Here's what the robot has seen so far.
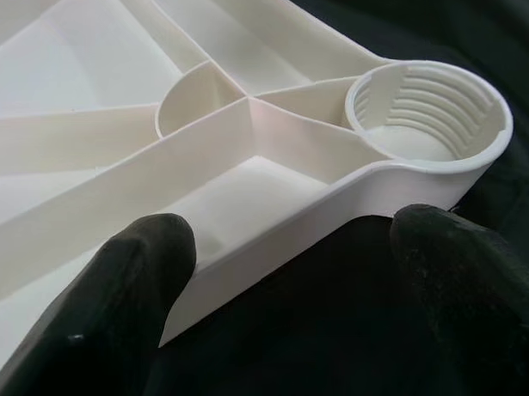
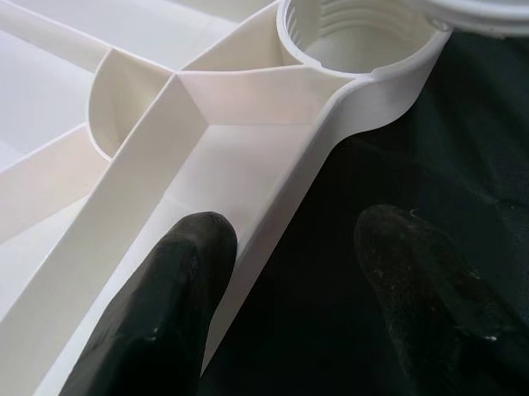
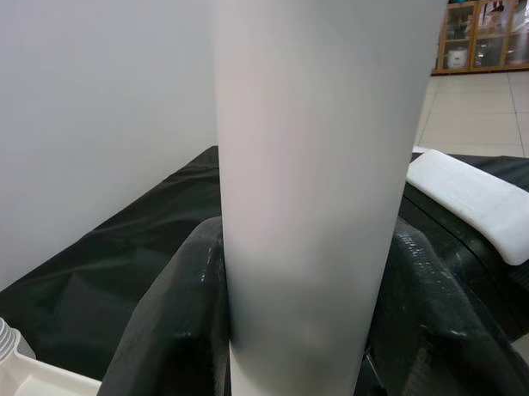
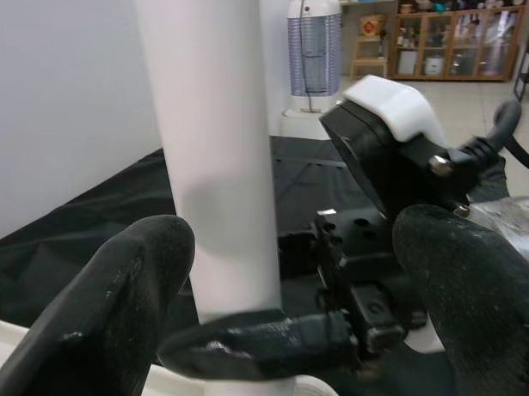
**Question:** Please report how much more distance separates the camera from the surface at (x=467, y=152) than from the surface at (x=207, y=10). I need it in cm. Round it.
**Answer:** 3

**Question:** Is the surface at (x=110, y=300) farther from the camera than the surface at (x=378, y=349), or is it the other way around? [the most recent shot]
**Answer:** surface at (x=378, y=349)

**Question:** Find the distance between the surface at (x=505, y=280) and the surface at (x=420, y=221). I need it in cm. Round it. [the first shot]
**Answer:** 3

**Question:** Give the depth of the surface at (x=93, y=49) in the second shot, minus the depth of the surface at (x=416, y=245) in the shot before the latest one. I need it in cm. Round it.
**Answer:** 9

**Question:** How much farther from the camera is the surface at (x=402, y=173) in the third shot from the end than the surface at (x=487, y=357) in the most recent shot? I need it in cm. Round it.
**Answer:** 6

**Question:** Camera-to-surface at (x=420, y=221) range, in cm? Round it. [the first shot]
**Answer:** 9

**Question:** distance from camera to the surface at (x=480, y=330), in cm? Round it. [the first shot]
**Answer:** 6

